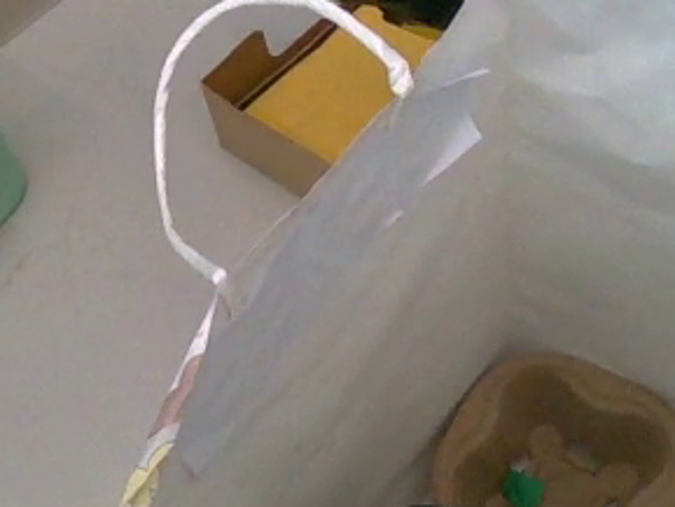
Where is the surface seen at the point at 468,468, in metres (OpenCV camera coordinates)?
(0.063, 0.104, 0.441)

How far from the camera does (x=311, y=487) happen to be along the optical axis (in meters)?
0.350

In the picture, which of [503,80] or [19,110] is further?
[19,110]

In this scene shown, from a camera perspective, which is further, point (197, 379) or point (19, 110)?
point (19, 110)

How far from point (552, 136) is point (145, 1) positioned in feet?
1.626

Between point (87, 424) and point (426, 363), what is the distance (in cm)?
23.1

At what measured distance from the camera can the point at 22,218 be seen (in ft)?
2.068

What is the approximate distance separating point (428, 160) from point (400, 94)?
1.65 inches

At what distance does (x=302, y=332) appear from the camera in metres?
0.285

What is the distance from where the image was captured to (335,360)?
31.8 cm

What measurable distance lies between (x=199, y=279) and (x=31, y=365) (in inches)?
4.64

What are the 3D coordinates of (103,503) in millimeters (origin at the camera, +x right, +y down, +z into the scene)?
(-130, 139, 492)

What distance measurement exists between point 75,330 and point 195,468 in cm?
34.4

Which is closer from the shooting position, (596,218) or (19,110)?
(596,218)

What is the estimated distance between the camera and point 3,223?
24.74 inches

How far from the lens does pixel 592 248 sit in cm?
37.7

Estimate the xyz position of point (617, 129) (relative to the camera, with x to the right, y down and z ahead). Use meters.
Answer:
(0.093, -0.040, 0.321)

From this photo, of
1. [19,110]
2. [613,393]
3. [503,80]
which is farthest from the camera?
[19,110]

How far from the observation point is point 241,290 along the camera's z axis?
23.8cm

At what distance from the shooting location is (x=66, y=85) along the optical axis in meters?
0.707

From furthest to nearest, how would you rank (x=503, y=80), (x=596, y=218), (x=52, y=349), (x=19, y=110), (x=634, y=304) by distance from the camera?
(x=19, y=110)
(x=52, y=349)
(x=634, y=304)
(x=596, y=218)
(x=503, y=80)

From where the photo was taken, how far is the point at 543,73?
32.6 centimetres

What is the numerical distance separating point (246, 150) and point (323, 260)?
35.0 centimetres
